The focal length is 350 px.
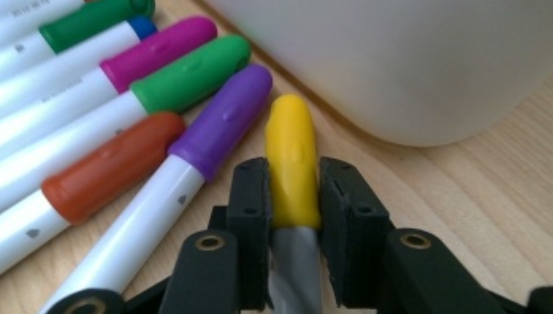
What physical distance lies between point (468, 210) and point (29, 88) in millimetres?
159

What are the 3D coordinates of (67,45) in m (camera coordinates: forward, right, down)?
(0.132, -0.082, -0.044)

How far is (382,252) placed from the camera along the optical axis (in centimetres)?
7.2

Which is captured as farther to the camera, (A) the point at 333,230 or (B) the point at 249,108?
(B) the point at 249,108

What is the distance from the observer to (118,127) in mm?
115

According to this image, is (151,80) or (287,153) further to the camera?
(151,80)

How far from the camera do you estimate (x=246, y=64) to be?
0.135 meters

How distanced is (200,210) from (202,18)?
0.077m

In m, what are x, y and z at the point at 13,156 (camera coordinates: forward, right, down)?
(0.108, -0.085, 0.000)

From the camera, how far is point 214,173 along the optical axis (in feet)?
0.366

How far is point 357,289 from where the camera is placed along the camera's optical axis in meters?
0.074

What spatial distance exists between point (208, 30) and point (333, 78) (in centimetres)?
5.9

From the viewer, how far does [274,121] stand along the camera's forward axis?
103 millimetres

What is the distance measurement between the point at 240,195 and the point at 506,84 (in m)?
0.068

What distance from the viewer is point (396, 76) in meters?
0.088

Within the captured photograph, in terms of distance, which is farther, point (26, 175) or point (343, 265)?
point (26, 175)

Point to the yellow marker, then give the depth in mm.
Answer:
(292, 157), 94 mm

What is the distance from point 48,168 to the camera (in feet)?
0.351
